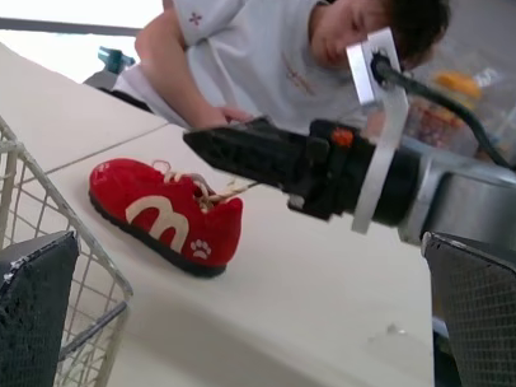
Would you mind estimating how wide the red shoe is? Tell me briefly.
roughly 7 centimeters
distance camera the red shoe
Tell me briefly.
It's about 41 centimeters away.
